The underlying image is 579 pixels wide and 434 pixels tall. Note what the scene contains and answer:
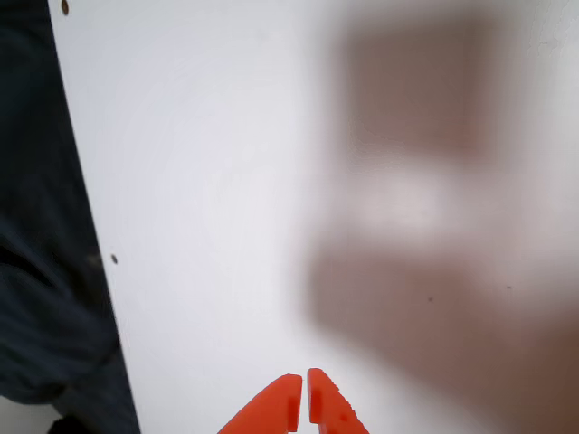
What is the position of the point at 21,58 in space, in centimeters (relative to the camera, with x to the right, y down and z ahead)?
(-22.2, -13.6, 25.5)

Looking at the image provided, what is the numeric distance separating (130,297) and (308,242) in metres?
0.178

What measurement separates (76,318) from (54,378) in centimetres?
17.7

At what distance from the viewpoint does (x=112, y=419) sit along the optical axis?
686 mm

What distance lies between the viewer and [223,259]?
0.534 feet

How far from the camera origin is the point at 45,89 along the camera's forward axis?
0.276 meters

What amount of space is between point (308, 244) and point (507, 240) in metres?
0.065

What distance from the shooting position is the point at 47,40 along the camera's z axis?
0.813ft

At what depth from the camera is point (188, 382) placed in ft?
0.757

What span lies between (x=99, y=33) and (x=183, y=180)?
89 millimetres

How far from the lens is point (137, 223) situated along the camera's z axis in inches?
7.85

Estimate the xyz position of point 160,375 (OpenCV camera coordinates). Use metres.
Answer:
(-0.103, 0.125, 0.256)

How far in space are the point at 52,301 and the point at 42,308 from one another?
18 millimetres

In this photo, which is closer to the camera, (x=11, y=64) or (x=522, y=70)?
(x=522, y=70)

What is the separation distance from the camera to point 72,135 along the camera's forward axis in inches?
12.01

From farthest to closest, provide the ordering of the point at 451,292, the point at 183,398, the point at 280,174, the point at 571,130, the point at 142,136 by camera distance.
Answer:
the point at 183,398 → the point at 142,136 → the point at 280,174 → the point at 451,292 → the point at 571,130

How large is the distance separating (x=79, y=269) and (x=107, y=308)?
2.90 inches

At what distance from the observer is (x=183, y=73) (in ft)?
0.453

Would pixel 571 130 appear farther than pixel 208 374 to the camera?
No

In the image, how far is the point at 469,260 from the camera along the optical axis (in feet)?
0.264

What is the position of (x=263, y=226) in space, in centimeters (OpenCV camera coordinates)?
(-1.1, 0.2, 13.8)

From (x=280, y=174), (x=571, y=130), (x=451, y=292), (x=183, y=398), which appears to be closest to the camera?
(x=571, y=130)

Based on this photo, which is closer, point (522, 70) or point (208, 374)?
point (522, 70)
